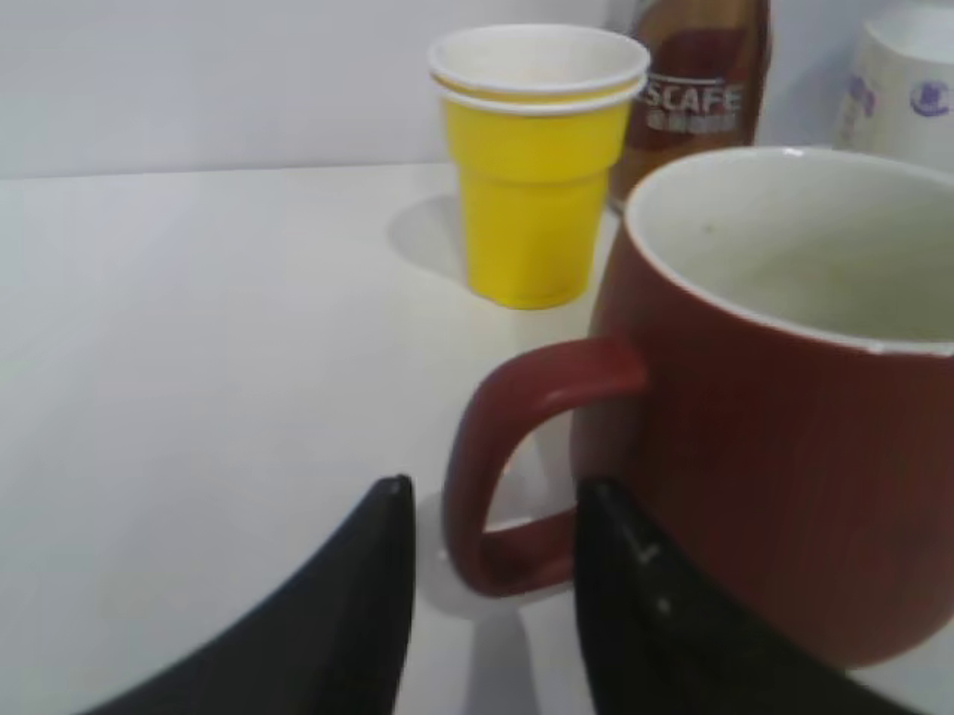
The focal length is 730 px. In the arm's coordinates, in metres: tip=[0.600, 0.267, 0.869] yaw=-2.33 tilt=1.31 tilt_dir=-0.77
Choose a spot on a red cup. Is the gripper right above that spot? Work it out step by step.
Red cup: at (775, 449)
Going straight down, the gripper lands at: (486, 701)
Gap right in the picture ~ 0.044 m
Gap up in the picture ~ 0.007 m
Picture right, in the arm's axes = (cos(yaw), sin(yaw)) = (cos(-2.33), sin(-2.33)) = (-0.688, -0.725)
Picture up, in the arm's axes = (-sin(yaw), cos(yaw)) = (0.725, -0.688)
Move = gap right * picture right + gap up * picture up = 0.044 * (-0.688, -0.725) + 0.007 * (0.725, -0.688) = (-0.025, -0.037) m
Target = tip + move = (0.600, 0.267) + (-0.025, -0.037) = (0.575, 0.230) m
Length of the move = sqrt((-0.025)**2 + (-0.037)**2) = 0.045 m
Lined up (within 0.02 m)? 0.045 >= 0.02, so no
